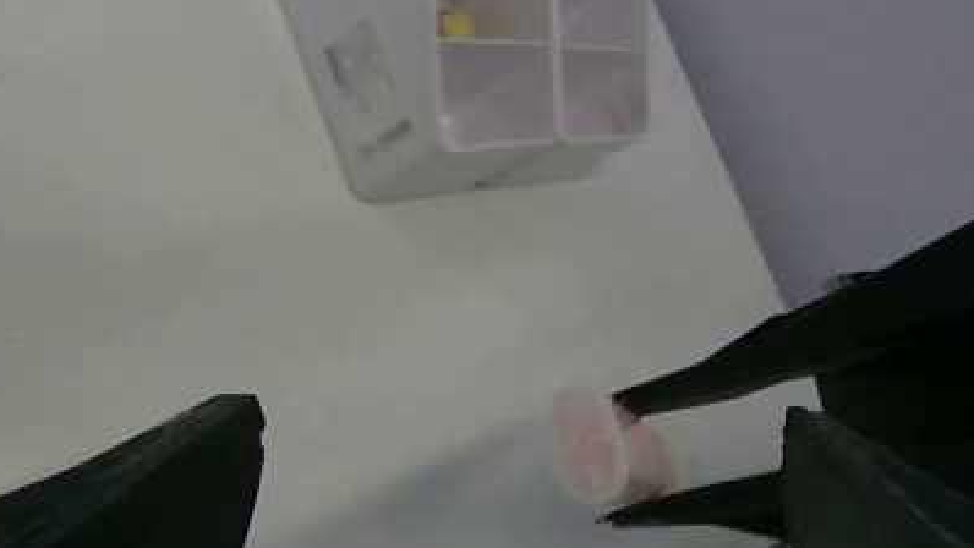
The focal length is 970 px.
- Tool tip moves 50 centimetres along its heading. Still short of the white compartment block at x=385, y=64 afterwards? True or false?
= False.
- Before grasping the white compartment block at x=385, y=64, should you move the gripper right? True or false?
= False.
